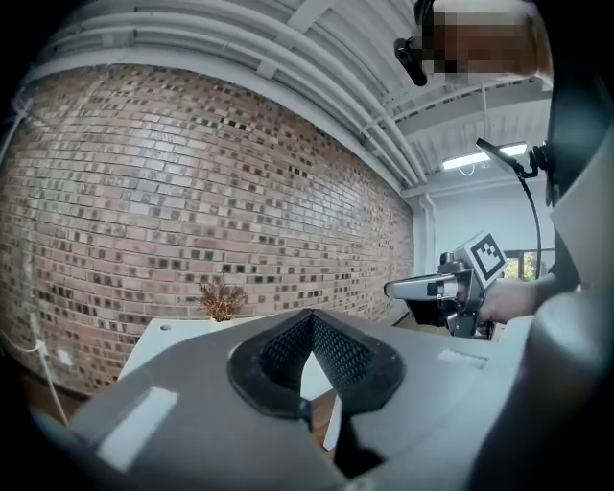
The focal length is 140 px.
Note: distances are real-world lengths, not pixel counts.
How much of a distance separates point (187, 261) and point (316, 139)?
1338 millimetres

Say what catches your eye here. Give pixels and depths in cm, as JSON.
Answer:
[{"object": "small pot", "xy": [222, 323], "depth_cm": 50.9}]

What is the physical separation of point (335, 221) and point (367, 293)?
918 mm

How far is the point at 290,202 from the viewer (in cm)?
96.6

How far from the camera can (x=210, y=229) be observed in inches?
26.44

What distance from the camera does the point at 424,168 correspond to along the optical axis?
216.2cm

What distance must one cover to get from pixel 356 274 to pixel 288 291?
75.5 centimetres

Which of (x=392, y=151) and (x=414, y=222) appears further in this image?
(x=414, y=222)

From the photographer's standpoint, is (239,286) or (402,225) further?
(402,225)

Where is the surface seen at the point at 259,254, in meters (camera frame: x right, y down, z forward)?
(-0.283, 0.072, 0.827)

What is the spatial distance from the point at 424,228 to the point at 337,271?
265.0 cm

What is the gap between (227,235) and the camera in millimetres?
725

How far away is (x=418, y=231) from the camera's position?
266.1cm

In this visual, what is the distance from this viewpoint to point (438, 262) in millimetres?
2118

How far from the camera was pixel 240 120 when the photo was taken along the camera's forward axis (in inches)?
29.49

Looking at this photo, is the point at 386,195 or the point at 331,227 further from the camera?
the point at 386,195

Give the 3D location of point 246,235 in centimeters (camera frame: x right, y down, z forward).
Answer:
(-34.9, -4.0, 78.4)

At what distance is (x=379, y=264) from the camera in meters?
1.671
